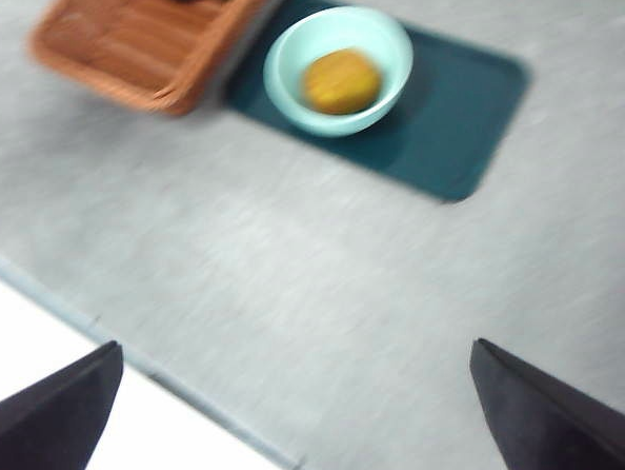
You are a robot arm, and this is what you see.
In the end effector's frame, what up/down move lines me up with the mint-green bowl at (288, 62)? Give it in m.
The TCP, moving up or down in the gripper's frame to center on the mint-green bowl at (288, 62), needs to go 0.067 m up.
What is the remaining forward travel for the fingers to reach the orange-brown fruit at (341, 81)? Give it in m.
Roughly 0.334 m.
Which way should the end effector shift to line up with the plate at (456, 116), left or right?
From what I can see, right.
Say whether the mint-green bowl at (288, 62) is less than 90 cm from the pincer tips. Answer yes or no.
Yes
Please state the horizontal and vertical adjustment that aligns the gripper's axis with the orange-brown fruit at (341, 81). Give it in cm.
Shift 3.9 cm to the right and 5.2 cm up.
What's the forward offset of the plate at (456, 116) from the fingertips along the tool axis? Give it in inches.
That'd be 13.6 in.
